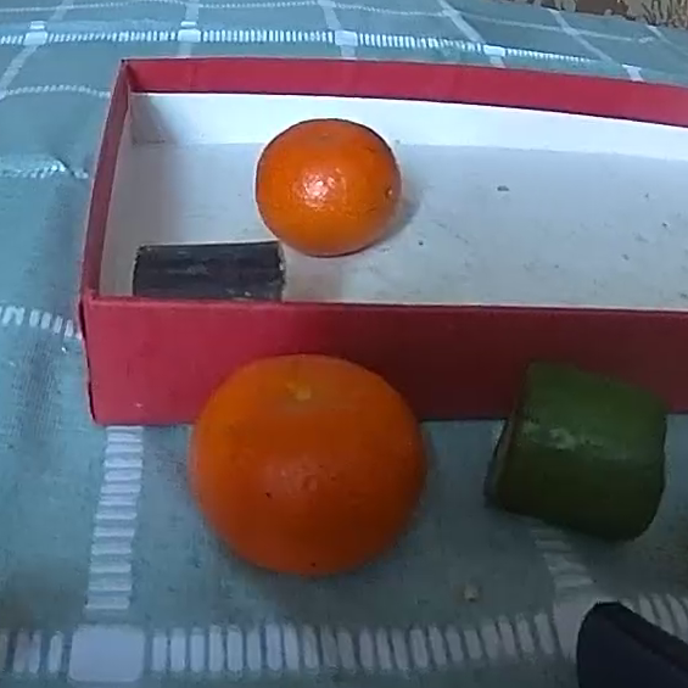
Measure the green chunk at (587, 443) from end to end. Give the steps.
Physical size ≈ 3.2 cm
Opposite edges: (561, 528), (609, 376)
Size in the image = √((609 − 561)² + (528 − 376)²) = 159 px
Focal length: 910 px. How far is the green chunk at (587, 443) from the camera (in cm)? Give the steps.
Depth = focal length × physical size ÷ size in the image = 910 × 3.2 ÷ 159 = 18.3 cm
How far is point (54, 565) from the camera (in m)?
0.169
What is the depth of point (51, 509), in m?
0.181
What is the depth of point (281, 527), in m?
0.158
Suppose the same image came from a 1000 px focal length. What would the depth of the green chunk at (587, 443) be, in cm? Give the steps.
Depth = focal length × physical size ÷ size in the image = 1000 × 3.2 ÷ 159 = 20.1 cm
